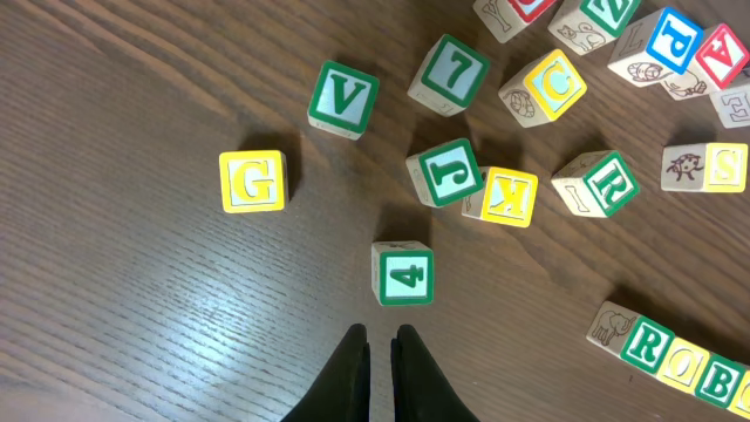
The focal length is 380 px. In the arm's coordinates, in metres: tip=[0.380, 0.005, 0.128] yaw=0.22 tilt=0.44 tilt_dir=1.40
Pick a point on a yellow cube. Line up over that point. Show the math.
Yellow cube: at (253, 169)
Where the gripper would land: (335, 254)
Gap right in the picture ≈ -0.042 m
Gap up in the picture ≈ 0.048 m
Picture right, in the arm's axes = (cos(yaw), sin(yaw)) = (cos(0.22), sin(0.22)) = (0.976, 0.218)
Picture up, in the arm's axes = (-sin(yaw), cos(yaw)) = (-0.218, 0.976)
Move = gap right · picture right + gap up · picture up = -0.042 · (0.976, 0.218) + 0.048 · (-0.218, 0.976) = (-0.051, 0.038) m
New position = tip + move = (0.380, 0.005) + (-0.051, 0.038) = (0.329, 0.043) m
Length of the move = √((-0.051)² + 0.038²) = 0.064 m
Lined up already (within 0.02 m)? 0.064 ≥ 0.02, so no
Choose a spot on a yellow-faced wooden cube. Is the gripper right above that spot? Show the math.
Yellow-faced wooden cube: at (686, 359)
Where the gripper would land: (335, 254)
Gap right in the picture ≈ 0.220 m
Gap up in the picture ≈ -0.066 m
Picture right, in the arm's axes = (cos(yaw), sin(yaw)) = (cos(0.22), sin(0.22)) = (0.976, 0.218)
Picture up, in the arm's axes = (-sin(yaw), cos(yaw)) = (-0.218, 0.976)
Move = gap right · picture right + gap up · picture up = 0.220 · (0.976, 0.218) + (-0.066) · (-0.218, 0.976) = (0.229, -0.016) m
New position = tip + move = (0.380, 0.005) + (0.229, -0.016) = (0.609, -0.011) m
Length of the move = √(0.229² + (-0.016)²) = 0.230 m
Lined up (within 0.02 m)? 0.230 ≥ 0.02, so no
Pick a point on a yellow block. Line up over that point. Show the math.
Yellow block: at (724, 154)
Where the gripper would land: (335, 254)
Gap right in the picture ≈ 0.236 m
Gap up in the picture ≈ 0.064 m
Picture right, in the arm's axes = (cos(yaw), sin(yaw)) = (cos(0.22), sin(0.22)) = (0.976, 0.218)
Picture up, in the arm's axes = (-sin(yaw), cos(yaw)) = (-0.218, 0.976)
Move = gap right · picture right + gap up · picture up = 0.236 · (0.976, 0.218) + 0.064 · (-0.218, 0.976) = (0.216, 0.114) m
New position = tip + move = (0.380, 0.005) + (0.216, 0.114) = (0.596, 0.119) m
Length of the move = √(0.216² + 0.114²) = 0.244 m
Lined up already (within 0.02 m)? 0.244 ≥ 0.02, so no
